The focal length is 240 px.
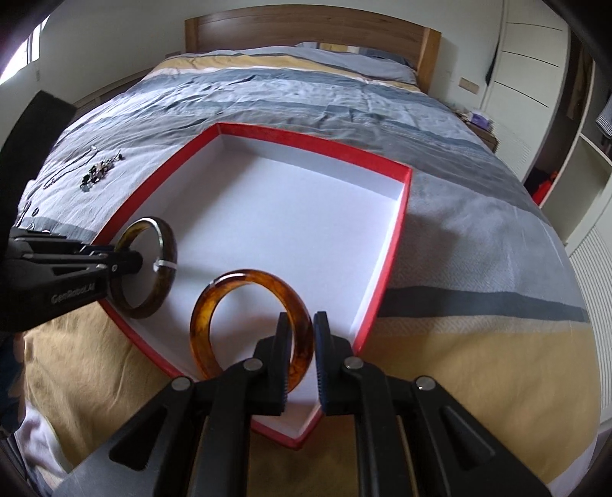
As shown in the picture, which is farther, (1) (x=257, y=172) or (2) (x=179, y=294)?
(1) (x=257, y=172)

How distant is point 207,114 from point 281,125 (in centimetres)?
18.1

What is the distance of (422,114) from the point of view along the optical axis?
52.9 cm

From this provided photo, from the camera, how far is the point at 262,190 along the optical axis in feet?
0.695

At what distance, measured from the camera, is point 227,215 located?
7.60 inches

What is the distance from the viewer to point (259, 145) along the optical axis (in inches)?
8.97

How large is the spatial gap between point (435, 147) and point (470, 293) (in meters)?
0.330

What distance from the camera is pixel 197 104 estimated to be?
44.0 centimetres

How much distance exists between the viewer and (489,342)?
0.122m

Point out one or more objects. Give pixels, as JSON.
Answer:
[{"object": "dark brown bangle", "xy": [168, 245]}, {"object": "amber bangle", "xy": [245, 277]}]

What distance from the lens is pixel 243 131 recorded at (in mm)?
220

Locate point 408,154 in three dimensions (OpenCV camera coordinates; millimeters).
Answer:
(156, -153, 299)

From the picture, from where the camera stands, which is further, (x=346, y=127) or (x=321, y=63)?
(x=321, y=63)

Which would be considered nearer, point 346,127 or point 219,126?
point 219,126

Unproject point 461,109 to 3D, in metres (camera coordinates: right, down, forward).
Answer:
(1.223, -1.135, 1.225)

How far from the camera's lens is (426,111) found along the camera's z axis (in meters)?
0.565

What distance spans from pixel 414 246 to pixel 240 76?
0.947m

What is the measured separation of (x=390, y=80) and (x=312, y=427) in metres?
1.445
